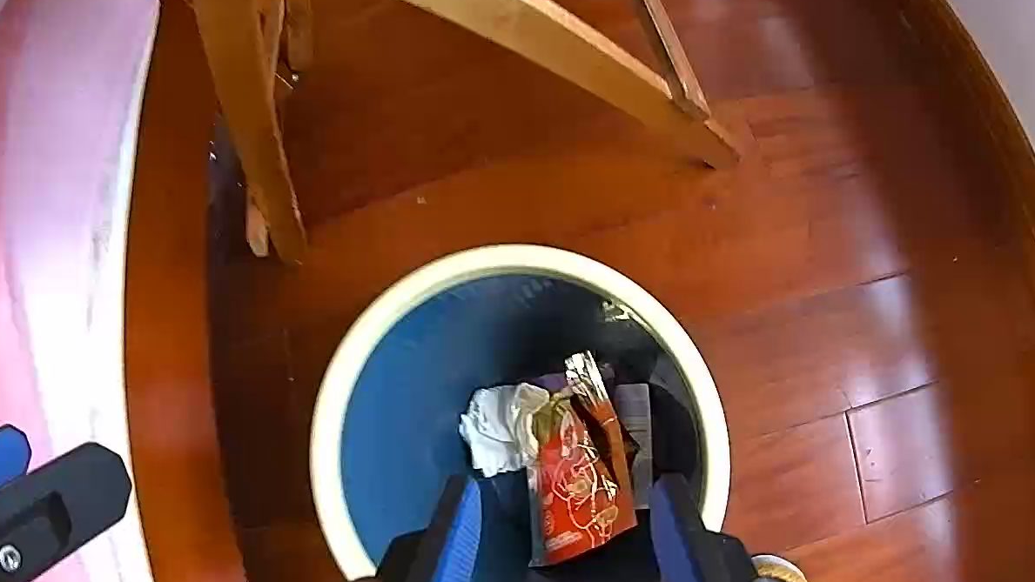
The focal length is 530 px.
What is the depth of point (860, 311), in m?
0.49
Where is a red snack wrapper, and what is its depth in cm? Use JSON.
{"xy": [577, 491], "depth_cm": 41.6}
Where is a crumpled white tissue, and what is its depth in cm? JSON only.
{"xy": [497, 431], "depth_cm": 47.3}
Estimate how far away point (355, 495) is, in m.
0.30
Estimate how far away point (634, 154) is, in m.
0.54
